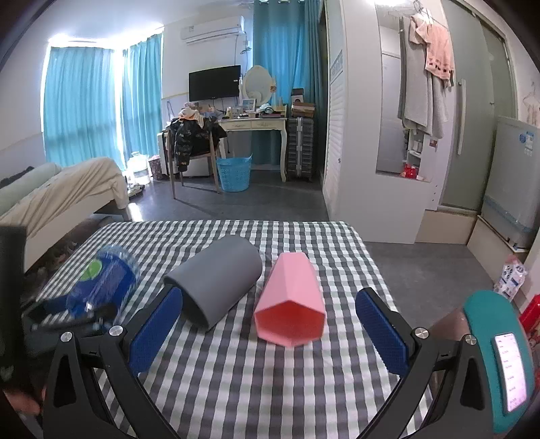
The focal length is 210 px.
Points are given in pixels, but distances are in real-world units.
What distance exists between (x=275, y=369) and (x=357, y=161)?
1.078 meters

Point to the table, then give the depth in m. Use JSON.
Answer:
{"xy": [255, 381], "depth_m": 0.153}

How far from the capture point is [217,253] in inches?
8.52

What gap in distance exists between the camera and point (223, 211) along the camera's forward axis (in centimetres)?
167.1

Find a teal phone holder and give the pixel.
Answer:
(488, 326)

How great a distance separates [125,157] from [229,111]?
226.6 centimetres

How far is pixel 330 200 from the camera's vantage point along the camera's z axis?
1413 millimetres

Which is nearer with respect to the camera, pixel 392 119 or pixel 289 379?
pixel 289 379

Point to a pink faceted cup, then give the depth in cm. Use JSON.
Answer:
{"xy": [293, 300], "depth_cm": 16.2}

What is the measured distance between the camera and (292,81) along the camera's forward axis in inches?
82.88

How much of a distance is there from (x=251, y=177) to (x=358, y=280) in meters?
2.310

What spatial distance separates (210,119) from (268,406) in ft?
6.340

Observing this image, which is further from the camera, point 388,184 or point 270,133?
point 270,133

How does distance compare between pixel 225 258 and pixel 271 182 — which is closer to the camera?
pixel 225 258

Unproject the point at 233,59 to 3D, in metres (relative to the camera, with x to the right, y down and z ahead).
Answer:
(-0.470, -2.175, 2.026)

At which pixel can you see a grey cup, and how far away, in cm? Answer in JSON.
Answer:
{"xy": [216, 282], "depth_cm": 19.2}

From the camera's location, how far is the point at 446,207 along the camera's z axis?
1057 mm

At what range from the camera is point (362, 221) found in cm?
117.4

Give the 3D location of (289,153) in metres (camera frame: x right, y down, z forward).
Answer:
(0.209, -0.806, 2.177)

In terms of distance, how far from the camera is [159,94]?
2451 millimetres

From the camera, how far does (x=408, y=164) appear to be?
3.186 feet
